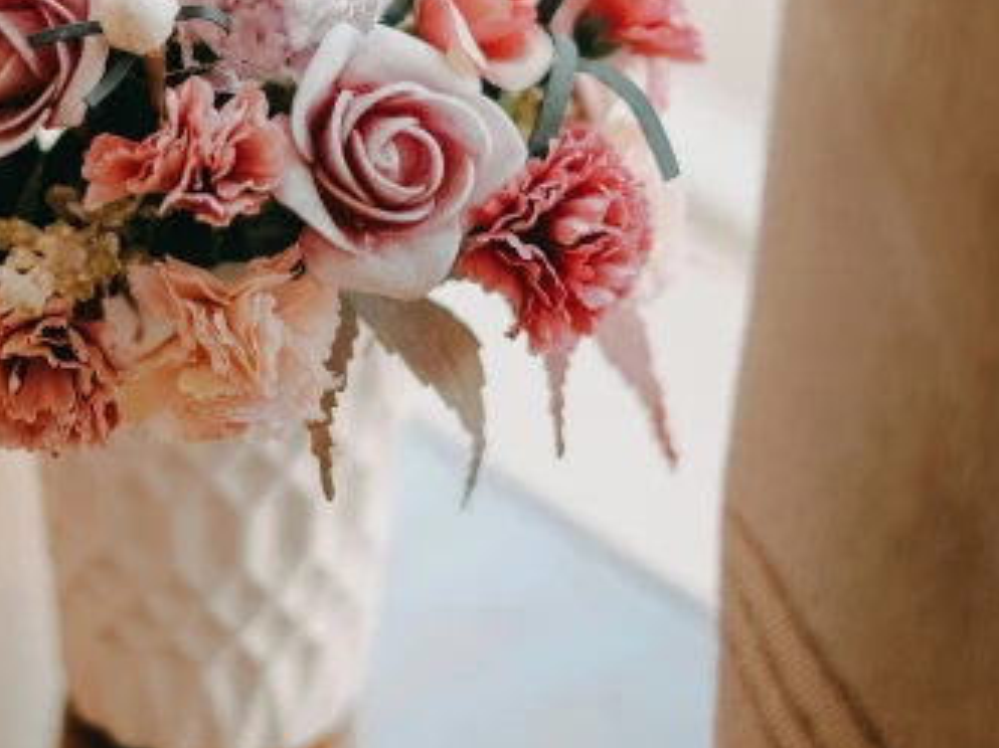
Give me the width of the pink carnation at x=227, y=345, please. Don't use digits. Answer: five centimetres
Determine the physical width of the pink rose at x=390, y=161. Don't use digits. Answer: six centimetres
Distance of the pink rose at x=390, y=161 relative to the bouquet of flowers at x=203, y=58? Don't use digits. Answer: six centimetres
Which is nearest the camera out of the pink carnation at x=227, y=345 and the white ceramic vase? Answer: the pink carnation
